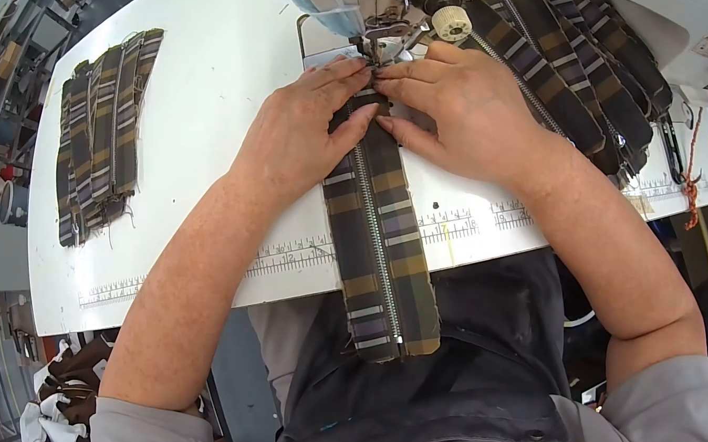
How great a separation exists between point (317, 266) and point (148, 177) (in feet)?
0.687

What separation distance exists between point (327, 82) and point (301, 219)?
114 mm

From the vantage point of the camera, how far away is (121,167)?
0.287 meters

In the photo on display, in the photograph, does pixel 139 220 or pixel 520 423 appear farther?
pixel 139 220

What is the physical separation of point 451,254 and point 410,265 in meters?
0.035

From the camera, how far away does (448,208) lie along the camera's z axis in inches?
9.96

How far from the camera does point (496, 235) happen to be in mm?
245

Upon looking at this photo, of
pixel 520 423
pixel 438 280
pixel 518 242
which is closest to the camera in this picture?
pixel 520 423

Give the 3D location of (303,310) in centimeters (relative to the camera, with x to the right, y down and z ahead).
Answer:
(-7.0, 12.2, 42.8)

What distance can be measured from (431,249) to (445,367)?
156 mm

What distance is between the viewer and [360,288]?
9.83 inches

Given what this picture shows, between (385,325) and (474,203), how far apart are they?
0.403 feet

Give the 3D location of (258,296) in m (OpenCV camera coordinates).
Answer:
(-0.081, 0.062, 0.260)

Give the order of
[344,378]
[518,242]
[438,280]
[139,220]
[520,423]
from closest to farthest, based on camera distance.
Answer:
[520,423] → [518,242] → [139,220] → [344,378] → [438,280]

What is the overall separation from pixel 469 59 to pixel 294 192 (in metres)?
0.166

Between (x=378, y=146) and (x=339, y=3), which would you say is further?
(x=378, y=146)

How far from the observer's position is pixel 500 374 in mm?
297

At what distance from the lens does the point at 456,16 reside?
0.137m

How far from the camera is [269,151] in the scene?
0.222 m

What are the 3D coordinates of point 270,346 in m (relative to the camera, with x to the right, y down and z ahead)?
(-0.123, 0.179, 0.430)

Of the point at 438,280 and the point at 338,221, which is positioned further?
the point at 438,280

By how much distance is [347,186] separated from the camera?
0.860ft

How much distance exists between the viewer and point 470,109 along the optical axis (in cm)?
20.1
